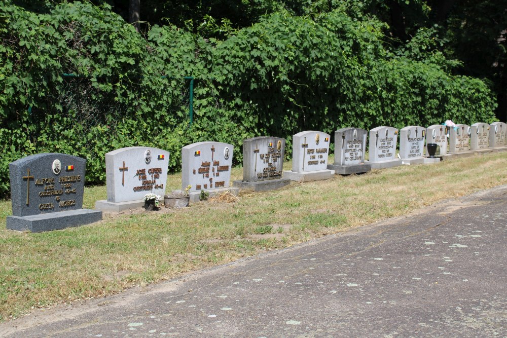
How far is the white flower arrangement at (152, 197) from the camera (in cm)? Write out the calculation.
Edges: (144, 196), (159, 201)
Actual span ≈ 26.8 cm
Span in pixels = √((159 - 144)² + (201 - 196)²) = 16 px
Focal length ≈ 580 px
Depth = focal length · actual span / span in pixels = 580 · 26.8 / 16 = 971.5 cm
